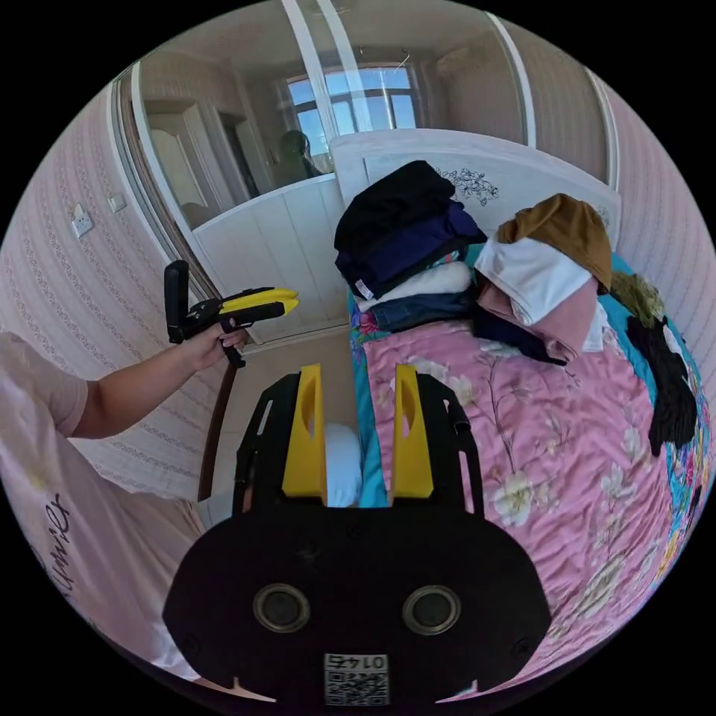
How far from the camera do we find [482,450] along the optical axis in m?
0.322

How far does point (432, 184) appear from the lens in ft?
1.122

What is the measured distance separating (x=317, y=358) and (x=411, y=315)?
85.5cm

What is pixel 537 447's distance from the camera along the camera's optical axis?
0.290m

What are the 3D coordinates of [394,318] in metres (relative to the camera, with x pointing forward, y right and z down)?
(0.516, 0.087, -0.121)

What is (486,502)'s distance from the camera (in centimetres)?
27.3

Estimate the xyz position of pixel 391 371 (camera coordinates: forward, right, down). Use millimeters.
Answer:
(461, 70, 12)

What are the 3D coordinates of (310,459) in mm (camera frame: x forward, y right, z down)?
(68, -17, 33)

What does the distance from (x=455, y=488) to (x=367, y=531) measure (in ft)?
0.107

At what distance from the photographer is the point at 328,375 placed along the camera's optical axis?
117.2 centimetres

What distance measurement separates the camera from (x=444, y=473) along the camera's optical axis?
0.062 m

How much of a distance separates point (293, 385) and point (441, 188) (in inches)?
20.52

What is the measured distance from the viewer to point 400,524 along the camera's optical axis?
0.044 metres

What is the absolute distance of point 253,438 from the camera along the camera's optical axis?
0.075m

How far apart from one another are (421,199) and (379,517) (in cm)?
52.1

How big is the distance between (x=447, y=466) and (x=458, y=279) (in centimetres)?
50.3

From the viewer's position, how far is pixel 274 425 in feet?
0.261

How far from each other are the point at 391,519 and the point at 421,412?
4.8 centimetres
